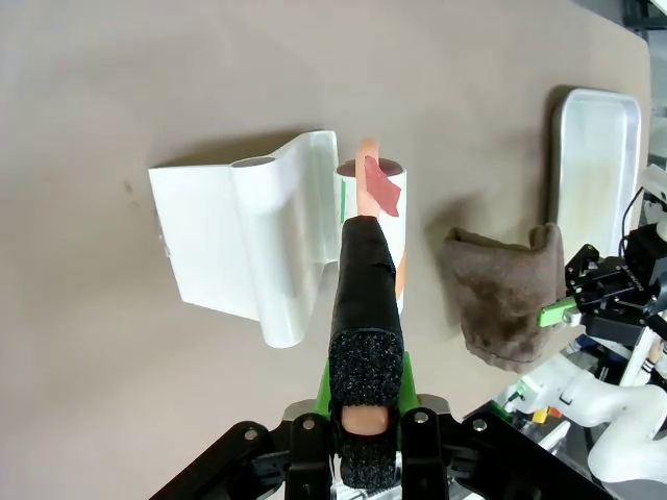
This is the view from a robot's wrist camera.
**Question:** So how far is the white folded plastic holder @ (245, 245) from the spot at pixel (302, 53)?
**Answer:** Around 15.3 centimetres

**Question:** Is the spot at pixel (211, 51) nearer to the camera than the spot at pixel (370, 167), or the other way round?
**Answer:** The spot at pixel (370, 167)

**Question:** Could you estimate how far the white folded plastic holder @ (245, 245) is from the camera?
**Answer:** Around 19.0 centimetres

**Question:** Guess how far the spot at pixel (31, 293) is from the lens.
**Answer:** Around 20.8 centimetres

**Question:** What depth does the camera see the spot at pixel (302, 53) at?
**Answer:** Around 24.0 centimetres

**Question:** Need depth of the spot at pixel (468, 301) from the camera.
**Answer:** Around 33.4 centimetres

**Question:** The spot at pixel (548, 442) is how far from the camera?
**Answer:** Around 101.0 centimetres

